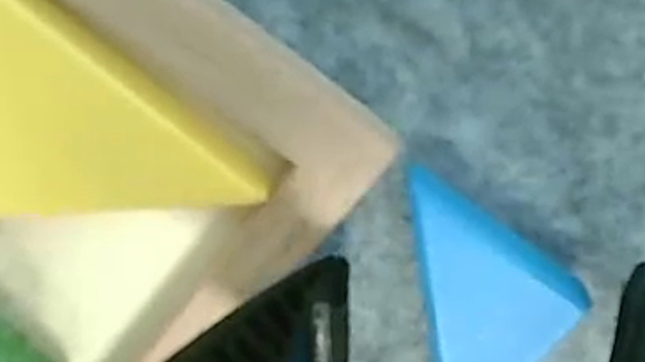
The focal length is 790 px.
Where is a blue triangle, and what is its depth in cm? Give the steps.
Position in the image: (504, 301)
Edge pixels: (428, 305), (581, 284)
Size in the image = √((581 − 428)² + (305 − 284)²) = 154 px
True size ≈ 2.3 cm
Distance from the camera = focal length × true size ÷ size in the image = 790 × 2.3 ÷ 154 = 11.8 cm
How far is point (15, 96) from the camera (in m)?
0.10
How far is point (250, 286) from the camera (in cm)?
11.5
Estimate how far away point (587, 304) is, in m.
0.12
